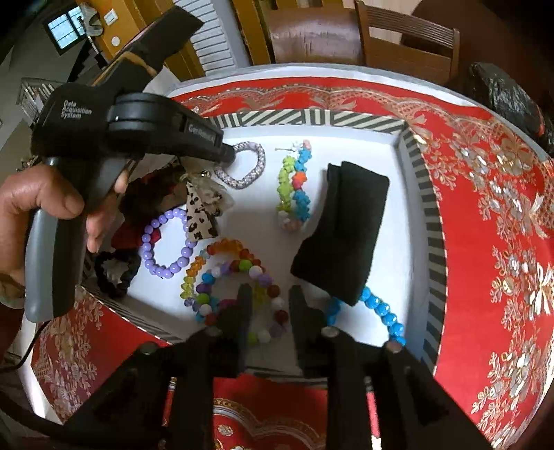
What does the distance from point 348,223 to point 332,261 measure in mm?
27

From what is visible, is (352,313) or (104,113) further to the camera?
(352,313)

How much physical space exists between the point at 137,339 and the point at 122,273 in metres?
0.072

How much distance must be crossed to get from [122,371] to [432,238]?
185 millimetres

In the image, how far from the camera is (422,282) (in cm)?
11.7

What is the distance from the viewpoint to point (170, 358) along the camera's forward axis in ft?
0.216

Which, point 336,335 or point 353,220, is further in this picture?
point 353,220

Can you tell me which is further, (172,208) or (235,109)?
(235,109)

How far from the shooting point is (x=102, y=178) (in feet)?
0.301

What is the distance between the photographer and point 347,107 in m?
0.236

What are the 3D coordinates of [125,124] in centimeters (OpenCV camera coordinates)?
(-6.5, -5.1, 7.0)

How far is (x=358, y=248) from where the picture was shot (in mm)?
116

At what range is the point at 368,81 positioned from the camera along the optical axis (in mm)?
268

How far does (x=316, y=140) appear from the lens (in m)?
0.208

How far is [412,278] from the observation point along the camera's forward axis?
0.129m

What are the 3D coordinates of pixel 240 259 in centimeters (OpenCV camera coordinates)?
(-2.1, 1.7, 16.2)

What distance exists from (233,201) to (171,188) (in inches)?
2.73

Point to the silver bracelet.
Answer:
(249, 166)
